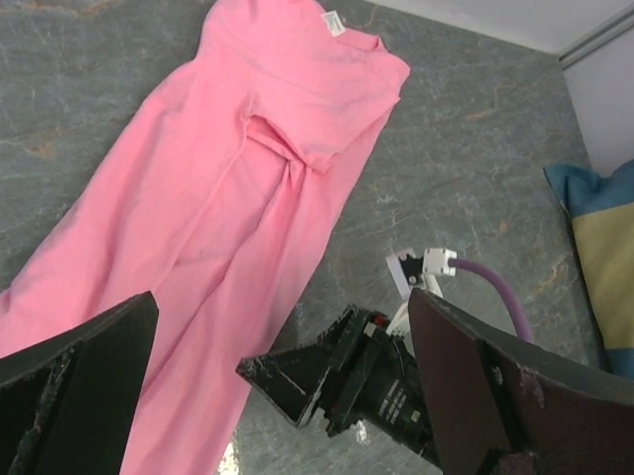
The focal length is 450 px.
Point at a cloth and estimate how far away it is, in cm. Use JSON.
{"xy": [603, 207], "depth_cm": 64.0}
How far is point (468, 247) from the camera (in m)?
0.586
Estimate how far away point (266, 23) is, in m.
0.514
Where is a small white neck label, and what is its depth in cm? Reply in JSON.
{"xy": [331, 17], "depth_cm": 57.2}
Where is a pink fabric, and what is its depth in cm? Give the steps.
Location: (209, 207)
Opposite edges: (97, 172), (287, 316)
Size in pixels = sqrt((287 - 97)**2 + (316 - 172)**2) = 238 px
Physical size ~ 22.1 cm
Depth = focal length * physical size / size in pixels = 450 * 22.1 / 238 = 41.8 cm
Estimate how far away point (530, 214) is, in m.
0.660
